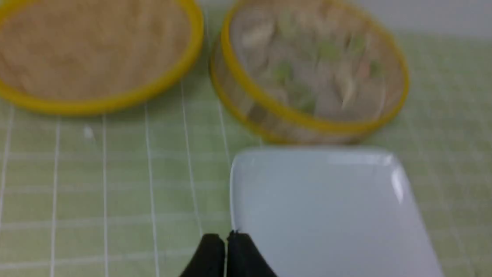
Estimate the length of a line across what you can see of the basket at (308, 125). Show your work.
Physical size ≈ 26.0 cm
Edge pixels: (211, 72), (408, 72)
Size in the image = 408 − 211 = 197 px
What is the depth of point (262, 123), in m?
0.481
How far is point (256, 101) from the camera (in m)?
0.457
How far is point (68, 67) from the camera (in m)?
0.445
